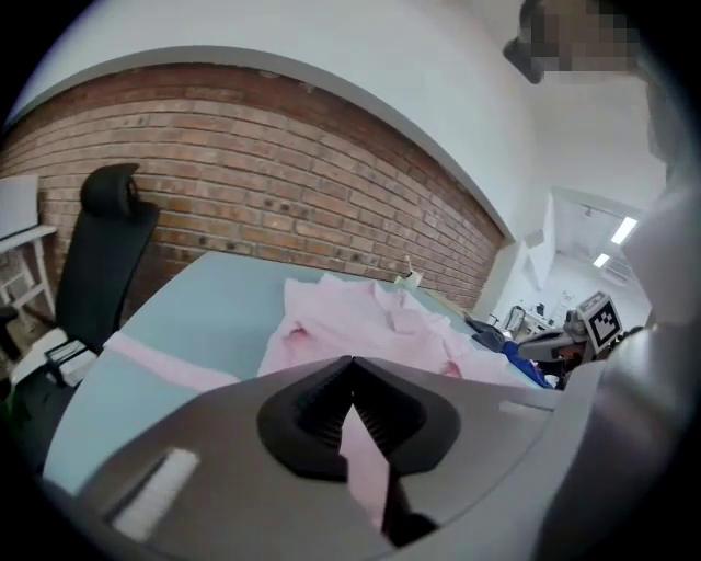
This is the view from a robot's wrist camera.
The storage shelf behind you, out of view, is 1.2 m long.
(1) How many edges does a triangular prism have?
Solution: Nine edges
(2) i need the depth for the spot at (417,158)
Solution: Approx. 65.6 centimeters
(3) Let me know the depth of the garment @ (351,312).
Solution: Approx. 40.8 centimeters
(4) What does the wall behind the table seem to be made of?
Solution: The wall seems to be made of reddish-brown bricks.
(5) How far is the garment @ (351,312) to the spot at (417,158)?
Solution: Approx. 77.9 centimeters
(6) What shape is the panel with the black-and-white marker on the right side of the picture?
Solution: Roughly square
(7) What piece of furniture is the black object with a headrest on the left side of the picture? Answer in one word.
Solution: Chair
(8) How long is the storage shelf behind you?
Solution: 1.2 m
